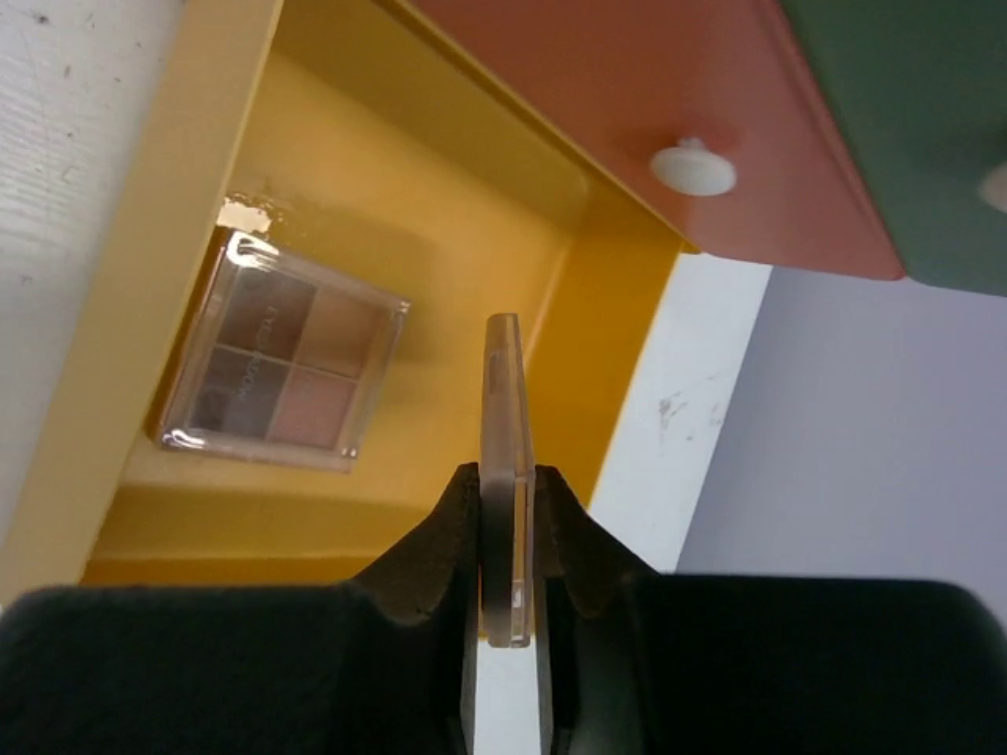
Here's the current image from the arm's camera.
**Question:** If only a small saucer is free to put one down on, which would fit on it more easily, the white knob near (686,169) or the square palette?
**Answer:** The white knob.

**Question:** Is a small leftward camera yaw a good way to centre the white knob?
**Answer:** No.

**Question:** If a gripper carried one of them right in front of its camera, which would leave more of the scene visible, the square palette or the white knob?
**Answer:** The white knob.

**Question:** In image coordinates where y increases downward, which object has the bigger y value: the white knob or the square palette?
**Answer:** The square palette.

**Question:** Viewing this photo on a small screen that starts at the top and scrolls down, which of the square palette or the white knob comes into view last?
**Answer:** The square palette.

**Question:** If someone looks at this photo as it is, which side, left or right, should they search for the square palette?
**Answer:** Left.

